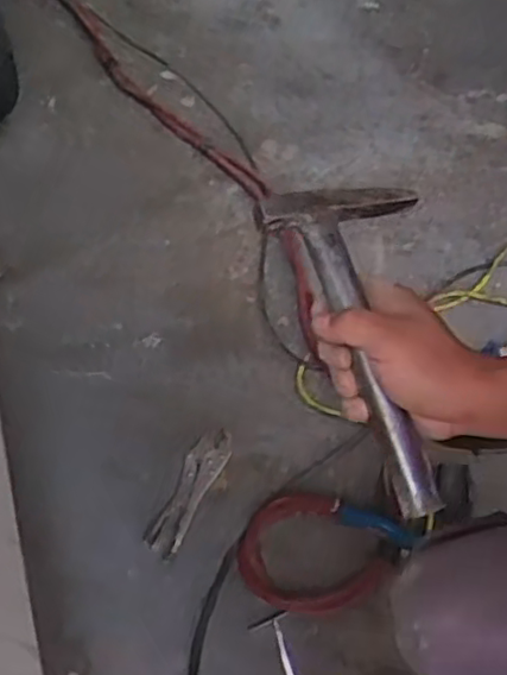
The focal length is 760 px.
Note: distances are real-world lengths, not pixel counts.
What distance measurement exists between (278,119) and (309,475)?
874mm

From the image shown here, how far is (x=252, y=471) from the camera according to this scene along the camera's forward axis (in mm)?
1103

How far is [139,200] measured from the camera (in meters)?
1.427

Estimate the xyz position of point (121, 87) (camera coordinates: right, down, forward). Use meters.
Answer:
(-0.266, -0.505, 1.583)

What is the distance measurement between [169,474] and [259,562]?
196 millimetres

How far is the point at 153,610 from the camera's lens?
100.9 cm

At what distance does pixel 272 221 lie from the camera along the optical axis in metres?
0.517

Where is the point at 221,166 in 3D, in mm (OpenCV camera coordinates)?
(-60, -324, 1470)

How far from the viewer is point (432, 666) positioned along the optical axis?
0.541 meters

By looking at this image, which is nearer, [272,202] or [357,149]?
[272,202]

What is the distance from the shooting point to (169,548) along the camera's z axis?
1.037 meters

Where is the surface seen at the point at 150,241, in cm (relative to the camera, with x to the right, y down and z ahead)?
(-18.0, -16.6, 134.6)

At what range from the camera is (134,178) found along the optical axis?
1.450 meters

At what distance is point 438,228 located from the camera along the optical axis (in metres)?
1.364

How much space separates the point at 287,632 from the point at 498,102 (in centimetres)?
117.8

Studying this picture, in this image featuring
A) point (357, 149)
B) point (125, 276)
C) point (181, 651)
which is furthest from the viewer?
point (357, 149)

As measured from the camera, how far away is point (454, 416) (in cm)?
46.3

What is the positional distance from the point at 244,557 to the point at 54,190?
0.744m

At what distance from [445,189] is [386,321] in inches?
41.44

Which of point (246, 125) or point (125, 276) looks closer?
point (125, 276)

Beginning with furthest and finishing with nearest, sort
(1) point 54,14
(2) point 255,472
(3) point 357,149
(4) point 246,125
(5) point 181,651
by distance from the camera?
(1) point 54,14, (4) point 246,125, (3) point 357,149, (2) point 255,472, (5) point 181,651

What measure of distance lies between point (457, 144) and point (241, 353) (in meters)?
0.645

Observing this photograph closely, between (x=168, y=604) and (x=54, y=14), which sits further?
(x=54, y=14)
